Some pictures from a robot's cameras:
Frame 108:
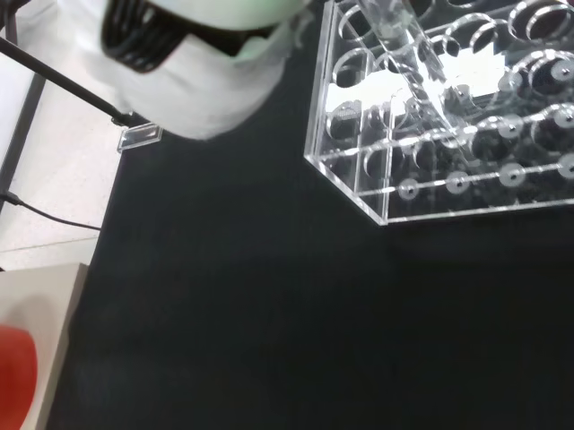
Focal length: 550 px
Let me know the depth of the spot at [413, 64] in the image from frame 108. 8.5 inches
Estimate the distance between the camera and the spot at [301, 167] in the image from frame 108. 12.7 inches
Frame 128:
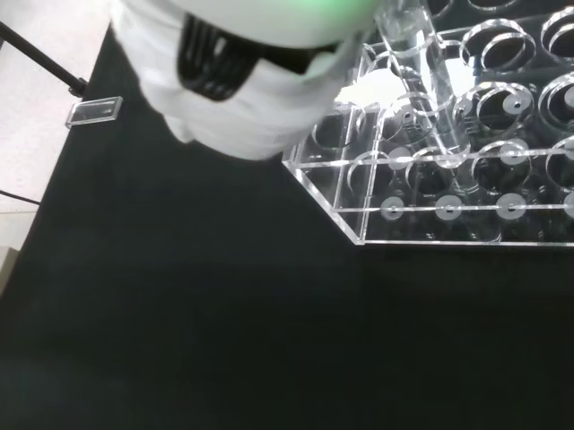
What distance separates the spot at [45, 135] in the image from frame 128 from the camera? 69.8 inches
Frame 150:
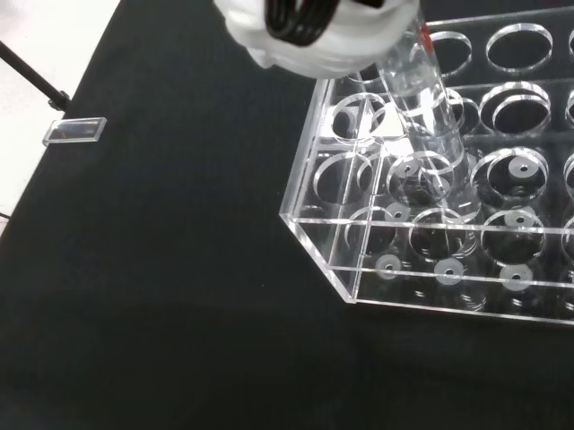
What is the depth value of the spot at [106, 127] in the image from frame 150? 13.7 inches
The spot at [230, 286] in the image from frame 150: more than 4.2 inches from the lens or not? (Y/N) Y
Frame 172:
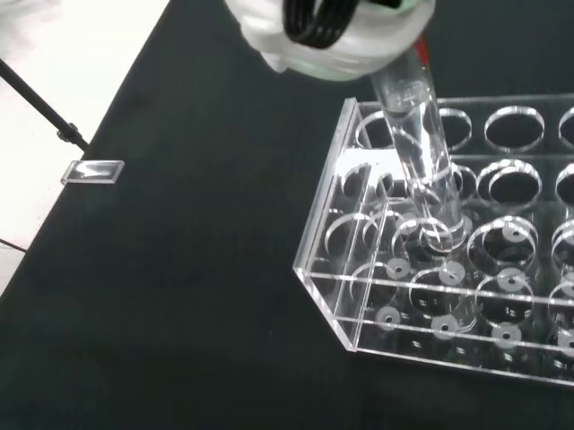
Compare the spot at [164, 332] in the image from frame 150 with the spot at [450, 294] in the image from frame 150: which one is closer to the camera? the spot at [450, 294] in the image from frame 150
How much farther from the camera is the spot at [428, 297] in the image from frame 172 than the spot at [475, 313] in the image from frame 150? 1.4 inches
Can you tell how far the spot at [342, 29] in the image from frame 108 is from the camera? 10.1 inches
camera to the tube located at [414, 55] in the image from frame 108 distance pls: 8.4 inches
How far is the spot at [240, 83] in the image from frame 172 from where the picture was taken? 14.8 inches
